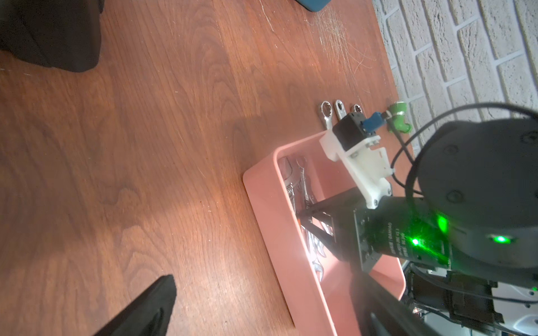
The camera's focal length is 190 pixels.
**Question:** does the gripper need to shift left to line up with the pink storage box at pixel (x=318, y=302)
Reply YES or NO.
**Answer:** NO.

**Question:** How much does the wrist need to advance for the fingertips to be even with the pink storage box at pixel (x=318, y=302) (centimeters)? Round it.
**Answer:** 5 centimeters.

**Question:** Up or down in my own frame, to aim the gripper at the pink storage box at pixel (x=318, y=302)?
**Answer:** Down.

